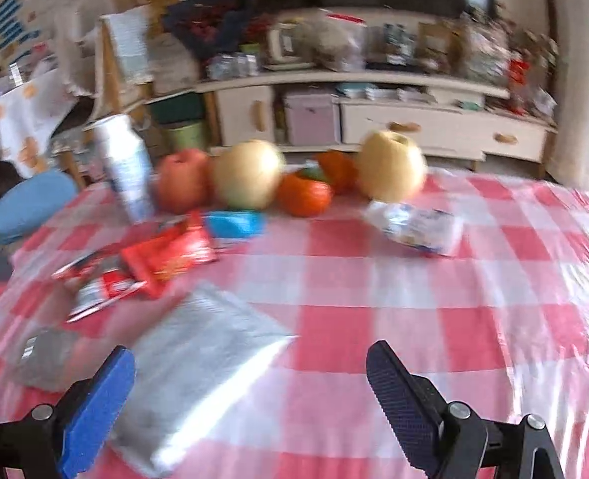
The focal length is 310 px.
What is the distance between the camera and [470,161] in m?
1.314

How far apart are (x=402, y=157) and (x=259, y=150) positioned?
0.477 feet

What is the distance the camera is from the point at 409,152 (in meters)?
0.291

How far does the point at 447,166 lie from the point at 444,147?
117mm

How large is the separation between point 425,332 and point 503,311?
81 mm

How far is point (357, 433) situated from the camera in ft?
0.494

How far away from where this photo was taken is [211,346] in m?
0.182

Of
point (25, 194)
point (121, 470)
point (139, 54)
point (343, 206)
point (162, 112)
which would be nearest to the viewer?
point (121, 470)

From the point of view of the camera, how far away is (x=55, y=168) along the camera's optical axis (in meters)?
1.149

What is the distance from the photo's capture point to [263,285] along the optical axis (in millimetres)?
250

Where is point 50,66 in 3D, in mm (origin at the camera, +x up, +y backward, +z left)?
(838, -898, 1063)

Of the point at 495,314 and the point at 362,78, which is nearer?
the point at 495,314

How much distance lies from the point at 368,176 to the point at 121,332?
0.925 feet

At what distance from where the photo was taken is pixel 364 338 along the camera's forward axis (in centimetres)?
20.3

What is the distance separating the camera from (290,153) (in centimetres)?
141.4

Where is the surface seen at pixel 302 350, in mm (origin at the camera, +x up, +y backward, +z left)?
(-75, -199, -7)

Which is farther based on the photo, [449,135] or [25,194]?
[449,135]
